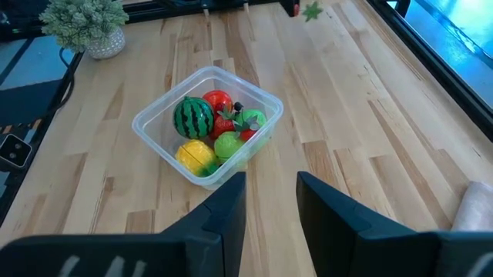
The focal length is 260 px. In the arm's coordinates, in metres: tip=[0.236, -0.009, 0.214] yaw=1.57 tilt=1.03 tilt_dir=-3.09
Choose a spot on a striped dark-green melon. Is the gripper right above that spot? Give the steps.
Striped dark-green melon: pixel (192, 118)
Where the gripper would land: below the image
Offset right in the image ~ -0.112 m
Offset up in the image ~ 0.198 m
Image right, in the arm's axes = (cos(yaw), sin(yaw)) = (cos(1.57), sin(1.57)) = (0.001, 1.000)
Image up, in the arm's axes = (-sin(yaw), cos(yaw)) = (-1.000, 0.001)
Move = offset right * image right + offset up * image up = -0.112 * (0.001, 1.000) + 0.198 * (-1.000, 0.001) = (-0.198, -0.112) m
Goal = tip + move = (0.236, -0.009) + (-0.198, -0.112) = (0.038, -0.121) m
Distance to move = sqrt((-0.198)**2 + (-0.112)**2) = 0.227 m
Lined up (within 0.02 m)? 0.227 >= 0.02, so no
